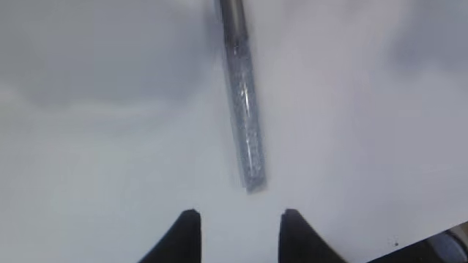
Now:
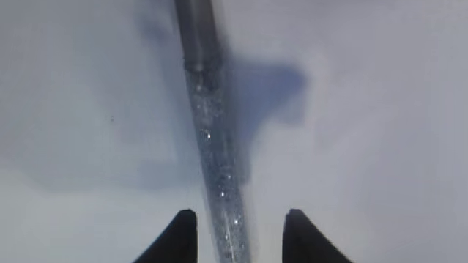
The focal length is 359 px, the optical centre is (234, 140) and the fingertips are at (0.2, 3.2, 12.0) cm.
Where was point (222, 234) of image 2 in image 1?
[244, 151]
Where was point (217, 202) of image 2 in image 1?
[242, 130]
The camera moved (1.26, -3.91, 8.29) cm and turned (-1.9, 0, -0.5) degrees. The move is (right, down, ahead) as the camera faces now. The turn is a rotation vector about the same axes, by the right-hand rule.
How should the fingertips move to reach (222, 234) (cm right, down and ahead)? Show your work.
In image 1: (244, 151)
Lens distortion: small
Without the rotation = (244, 151) rotated by (1.9, 0, 0.5) degrees = (244, 139)
Parallax in y = 139 - 234 = -95 px
Pixels from centre = 139 - 140 = -1 px
Depth = (focal length * move down - pixels from centre * move ahead) / parallax = (359 * (-3.91) - (-1) * 8.29) / (-95) = (-1403.69 - (-8.29)) / (-95) = -1395.4 / (-95) = 14.7 cm
Right of the camera = (x - centre x) * depth / focal length = (222 - 234) * 14.7 / 359 = -0.5 cm
Down from the camera = (y - centre y) * depth / focal length = (234 - 140) * 14.7 / 359 = 3.8 cm
Offset = (right, down, depth) - fingertips = (-0.5, 3.8, 14.7) - (0.2, 3.2, 12.0) = (-0.7, 0.6, 2.7) cm
Between the fingers? no
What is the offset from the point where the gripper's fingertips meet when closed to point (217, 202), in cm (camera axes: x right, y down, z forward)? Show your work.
In image 1: (242, 130)
Lens distortion: small
Without the rotation = (242, 130) rotated by (1.9, 0, 0.5) degrees = (242, 118)
Parallax in y = 118 - 202 = -84 px
Pixels from centre = 118 - 140 = -22 px
Depth = (focal length * move down - pixels from centre * move ahead) / parallax = (359 * (-3.91) - (-22) * 8.29) / (-84) = (-1403.69 - (-182.38)) / (-84) = -1221.31 / (-84) = 14.5 cm
Right of the camera = (x - centre x) * depth / focal length = (217 - 234) * 14.5 / 359 = -0.7 cm
Down from the camera = (y - centre y) * depth / focal length = (202 - 140) * 14.5 / 359 = 2.5 cm
Offset = (right, down, depth) - fingertips = (-0.7, 2.5, 14.5) - (0.2, 3.2, 12.0) = (-0.9, -0.7, 2.5) cm
Between the fingers? no
